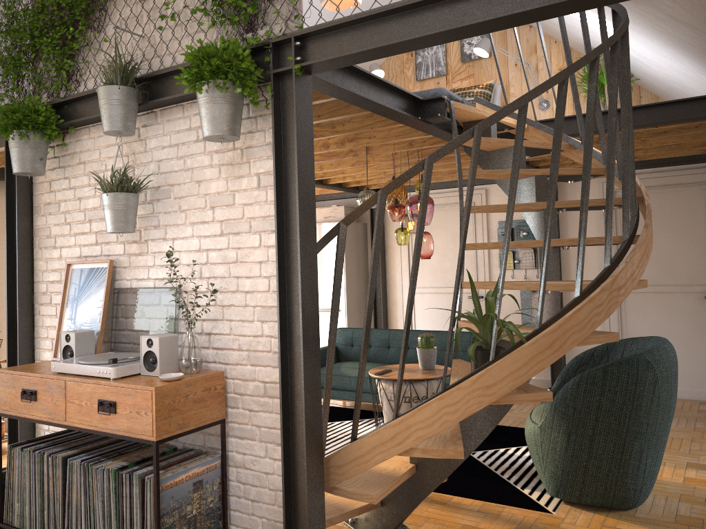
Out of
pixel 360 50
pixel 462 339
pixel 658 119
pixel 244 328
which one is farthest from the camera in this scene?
pixel 462 339

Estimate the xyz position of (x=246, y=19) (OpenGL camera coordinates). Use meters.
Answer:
(-0.49, 1.01, -2.80)

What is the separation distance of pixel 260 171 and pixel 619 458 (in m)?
2.52

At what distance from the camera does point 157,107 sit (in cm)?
332

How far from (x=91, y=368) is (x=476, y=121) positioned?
9.45ft

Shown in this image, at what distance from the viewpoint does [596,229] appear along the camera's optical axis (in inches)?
260

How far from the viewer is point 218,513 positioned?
295 cm

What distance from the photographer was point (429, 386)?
452 cm

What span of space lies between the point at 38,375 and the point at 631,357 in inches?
125

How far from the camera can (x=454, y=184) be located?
737cm

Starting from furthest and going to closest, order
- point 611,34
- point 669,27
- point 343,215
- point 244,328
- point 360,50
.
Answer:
point 343,215 → point 611,34 → point 669,27 → point 244,328 → point 360,50

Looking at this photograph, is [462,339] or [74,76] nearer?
[74,76]

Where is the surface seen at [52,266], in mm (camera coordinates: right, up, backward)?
(-1884, -178, -3823)

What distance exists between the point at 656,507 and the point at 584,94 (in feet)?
14.7

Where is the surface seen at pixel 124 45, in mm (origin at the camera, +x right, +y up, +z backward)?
(-1306, 1103, -3491)

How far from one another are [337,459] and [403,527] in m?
0.85

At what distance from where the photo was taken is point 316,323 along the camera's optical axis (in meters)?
2.77

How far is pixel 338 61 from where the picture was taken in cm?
266

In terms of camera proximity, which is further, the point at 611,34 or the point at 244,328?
the point at 611,34

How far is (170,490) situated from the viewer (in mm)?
2709

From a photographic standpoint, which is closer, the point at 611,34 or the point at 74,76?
the point at 74,76

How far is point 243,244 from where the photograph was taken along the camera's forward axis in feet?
9.81

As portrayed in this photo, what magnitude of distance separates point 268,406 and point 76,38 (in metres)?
2.49
